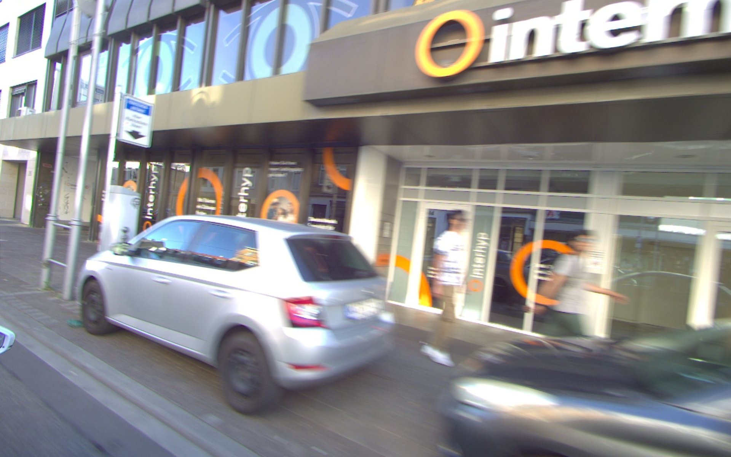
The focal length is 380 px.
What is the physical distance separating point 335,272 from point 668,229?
10.2 m

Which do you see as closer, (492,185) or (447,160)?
(447,160)

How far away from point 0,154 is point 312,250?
22.4 m

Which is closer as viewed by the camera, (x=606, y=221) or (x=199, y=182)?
(x=606, y=221)

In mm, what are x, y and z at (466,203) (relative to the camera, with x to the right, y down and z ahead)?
(1982, -677, 7499)

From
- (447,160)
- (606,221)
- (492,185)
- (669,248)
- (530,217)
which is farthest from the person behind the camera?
(530,217)

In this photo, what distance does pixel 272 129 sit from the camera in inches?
262

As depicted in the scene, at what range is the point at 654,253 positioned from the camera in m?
9.86

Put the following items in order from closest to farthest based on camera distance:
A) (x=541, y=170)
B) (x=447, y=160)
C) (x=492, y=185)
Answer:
(x=541, y=170)
(x=447, y=160)
(x=492, y=185)

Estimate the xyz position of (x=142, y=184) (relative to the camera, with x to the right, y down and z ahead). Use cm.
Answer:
(-666, -154, 1116)

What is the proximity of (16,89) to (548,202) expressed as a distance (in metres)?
22.6

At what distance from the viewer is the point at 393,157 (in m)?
7.70

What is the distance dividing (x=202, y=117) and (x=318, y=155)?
92.1 inches

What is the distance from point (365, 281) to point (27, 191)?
1905cm

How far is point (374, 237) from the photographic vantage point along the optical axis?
24.7ft

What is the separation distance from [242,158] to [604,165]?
7.76 m

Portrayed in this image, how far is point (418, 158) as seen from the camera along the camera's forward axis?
7905 mm

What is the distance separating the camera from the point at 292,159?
8837mm

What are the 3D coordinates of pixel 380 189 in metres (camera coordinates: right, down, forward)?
(0.26, -0.95, 7.48)

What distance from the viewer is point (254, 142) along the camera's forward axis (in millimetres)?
7997

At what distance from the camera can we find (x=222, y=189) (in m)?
9.19

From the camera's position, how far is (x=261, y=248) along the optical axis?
3.04 meters
